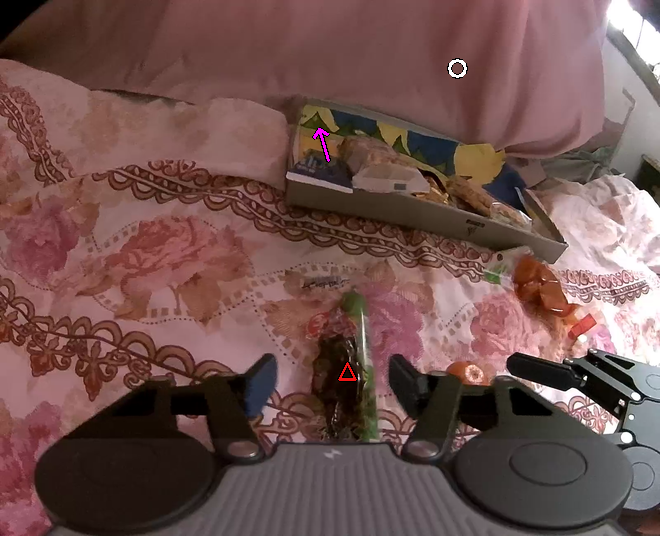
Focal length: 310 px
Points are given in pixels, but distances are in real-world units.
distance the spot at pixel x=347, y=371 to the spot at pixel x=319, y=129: 36.6 cm
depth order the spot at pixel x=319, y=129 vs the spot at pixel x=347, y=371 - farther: the spot at pixel x=319, y=129
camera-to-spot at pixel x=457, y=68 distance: 40.3 cm
